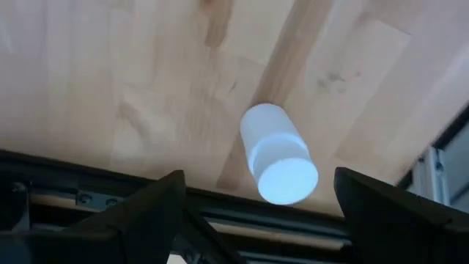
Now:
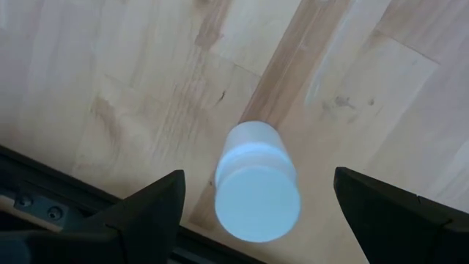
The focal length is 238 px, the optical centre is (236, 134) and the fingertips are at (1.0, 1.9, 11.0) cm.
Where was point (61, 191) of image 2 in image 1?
[111, 186]
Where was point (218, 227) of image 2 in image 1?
[240, 187]
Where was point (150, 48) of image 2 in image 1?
[163, 53]
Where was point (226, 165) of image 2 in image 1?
[258, 157]
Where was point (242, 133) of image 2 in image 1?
[259, 121]
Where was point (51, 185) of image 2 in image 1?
[101, 183]
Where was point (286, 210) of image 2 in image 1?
[308, 180]
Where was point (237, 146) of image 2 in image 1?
[260, 138]
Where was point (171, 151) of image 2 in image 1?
[195, 138]
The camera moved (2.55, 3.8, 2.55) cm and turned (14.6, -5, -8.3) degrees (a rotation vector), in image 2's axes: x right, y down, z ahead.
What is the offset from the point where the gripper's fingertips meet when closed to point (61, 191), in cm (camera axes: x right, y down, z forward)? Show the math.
In image 1: (111, 186)
Lens distortion: small
Without the rotation = (111, 186) rotated by (-14.6, 5, 8.3) degrees = (117, 232)
Shift in x = 117 - 61 = 56 px
Pixels from centre = 117 - 236 = -119 px
Depth = (focal length * move right - pixels from centre * move ahead) / shift = (238 * 2.55 - (-119) * 2.55) / 56 = (606.9 - (-303.45)) / 56 = 910.35 / 56 = 16.3 cm
Right of the camera ~ -12.2 cm
Down from the camera ~ 4.0 cm
Offset = (right, down, depth) - fingertips = (-12.2, 4.0, 16.3) - (1.0, 1.9, 11.0) = (-13.2, 2.1, 5.3) cm
Between the fingers? no
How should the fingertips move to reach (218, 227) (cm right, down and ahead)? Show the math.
In image 1: (240, 187)
Lens distortion: small
Without the rotation = (240, 187) rotated by (-14.6, 5, 8.3) degrees = (249, 258)
Shift in x = 249 - 218 = 31 px
Pixels from centre = 249 - 236 = 13 px
Depth = (focal length * move right - pixels from centre * move ahead) / shift = (238 * 2.55 - 13 * 2.55) / 31 = (606.9 - 33.15) / 31 = 573.75 / 31 = 18.5 cm
Right of the camera = (x - centre x) * depth / focal length = (218 - 236) * 18.5 / 238 = -1.4 cm
Down from the camera = (y - centre y) * depth / focal length = (227 - 134) * 18.5 / 238 = 7.2 cm
Offset = (right, down, depth) - fingertips = (-1.4, 7.2, 18.5) - (1.0, 1.9, 11.0) = (-2.4, 5.3, 7.5) cm
Between the fingers? no
